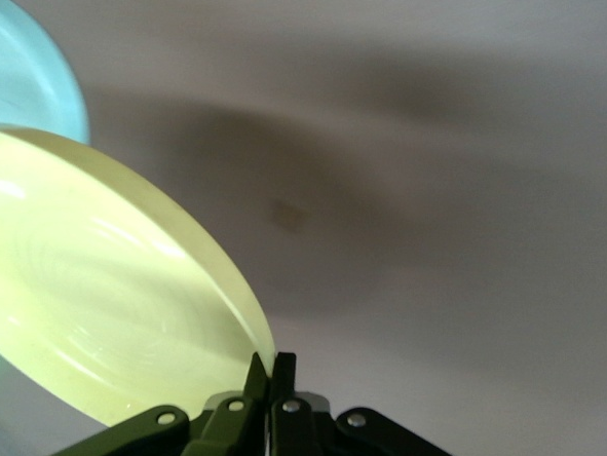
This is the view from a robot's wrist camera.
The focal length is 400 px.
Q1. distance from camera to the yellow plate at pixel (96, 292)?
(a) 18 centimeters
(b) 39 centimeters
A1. a

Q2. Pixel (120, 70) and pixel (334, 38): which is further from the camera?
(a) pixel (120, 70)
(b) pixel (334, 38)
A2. a

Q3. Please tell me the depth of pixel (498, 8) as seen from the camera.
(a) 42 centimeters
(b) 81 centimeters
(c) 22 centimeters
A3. c

